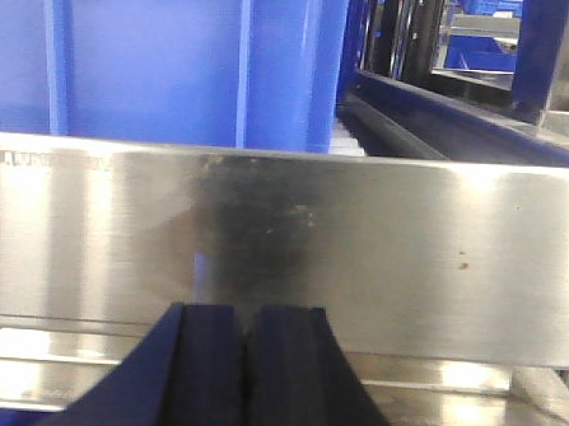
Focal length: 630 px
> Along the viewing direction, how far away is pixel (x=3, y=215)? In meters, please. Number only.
0.205
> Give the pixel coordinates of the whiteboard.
no whiteboard visible
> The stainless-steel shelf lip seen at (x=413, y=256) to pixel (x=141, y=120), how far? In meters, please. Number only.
0.111
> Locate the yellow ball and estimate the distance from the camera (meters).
no yellow ball visible
